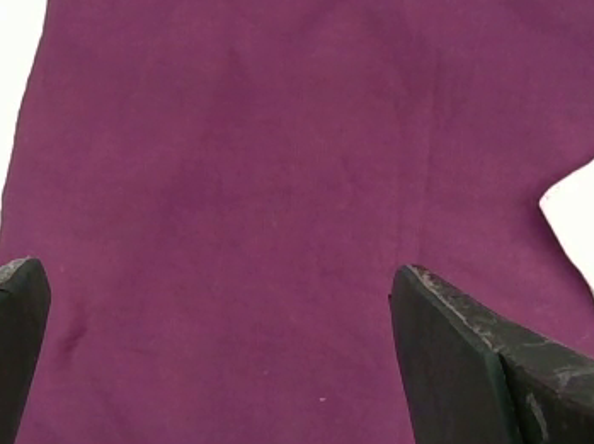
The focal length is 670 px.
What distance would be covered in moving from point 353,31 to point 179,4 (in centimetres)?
8.4

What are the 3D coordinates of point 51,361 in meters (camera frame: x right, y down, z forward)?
(-0.107, 0.061, 0.285)

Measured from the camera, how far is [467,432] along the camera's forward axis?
10.2 centimetres

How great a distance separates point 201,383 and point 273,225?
7.2cm

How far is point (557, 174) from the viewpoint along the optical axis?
26.9 cm

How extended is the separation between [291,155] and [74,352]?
0.418 ft

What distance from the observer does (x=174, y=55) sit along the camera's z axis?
306mm

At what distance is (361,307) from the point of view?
27.1 cm

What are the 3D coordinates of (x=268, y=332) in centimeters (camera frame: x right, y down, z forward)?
(-1.2, 4.5, 27.4)

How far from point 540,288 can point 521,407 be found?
19.0cm

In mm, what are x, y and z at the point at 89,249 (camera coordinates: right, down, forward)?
(-93, 12, 294)

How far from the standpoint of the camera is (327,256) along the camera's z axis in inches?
10.90

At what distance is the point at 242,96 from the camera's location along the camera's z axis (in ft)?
0.974

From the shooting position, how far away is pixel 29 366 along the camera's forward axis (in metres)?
0.137

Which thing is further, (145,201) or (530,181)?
(145,201)

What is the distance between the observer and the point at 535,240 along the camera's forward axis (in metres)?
0.266

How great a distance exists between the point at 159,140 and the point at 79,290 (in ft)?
0.249

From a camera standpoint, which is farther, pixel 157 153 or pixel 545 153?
pixel 157 153

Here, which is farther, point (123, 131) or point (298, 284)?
point (123, 131)

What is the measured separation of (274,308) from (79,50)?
0.519 feet

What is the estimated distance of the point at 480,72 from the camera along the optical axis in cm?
28.2
